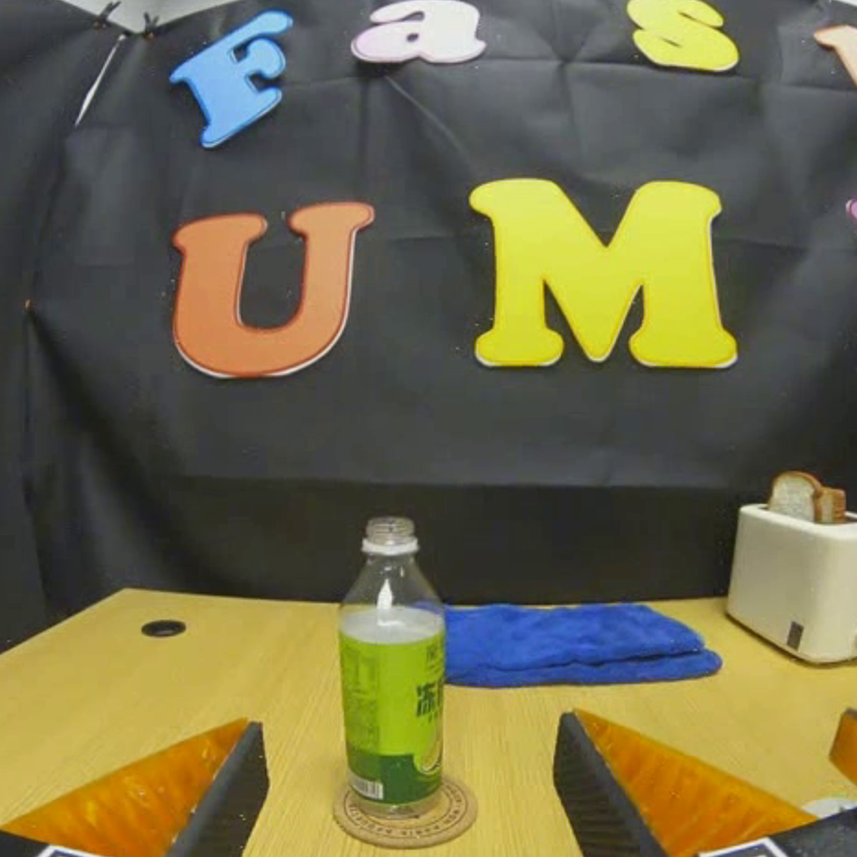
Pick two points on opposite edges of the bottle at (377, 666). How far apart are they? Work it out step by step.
Actual size ≈ 5.2 cm
Edges: (341, 666), (444, 666)
Apparent size = 444 − 341 = 103 px
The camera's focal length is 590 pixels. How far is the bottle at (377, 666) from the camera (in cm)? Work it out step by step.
Distance from the camera = focal length × actual size / apparent size = 590 × 5.2 / 103 = 29.8 cm
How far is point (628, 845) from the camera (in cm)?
8.4
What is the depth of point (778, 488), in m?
0.576
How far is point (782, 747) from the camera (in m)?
0.338
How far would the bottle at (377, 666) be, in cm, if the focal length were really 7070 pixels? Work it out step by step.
Distance from the camera = focal length × actual size / apparent size = 7070 × 5.2 / 103 = 356.9 cm
